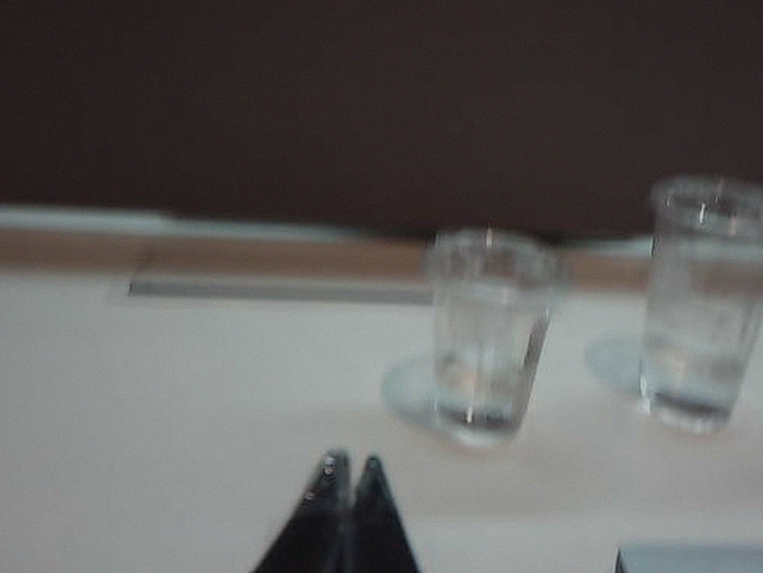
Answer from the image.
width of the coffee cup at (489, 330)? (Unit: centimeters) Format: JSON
{"value_cm": 7.1}
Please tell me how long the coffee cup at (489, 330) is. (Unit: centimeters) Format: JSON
{"value_cm": 13.2}
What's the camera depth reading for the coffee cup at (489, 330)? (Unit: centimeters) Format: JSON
{"value_cm": 43.6}
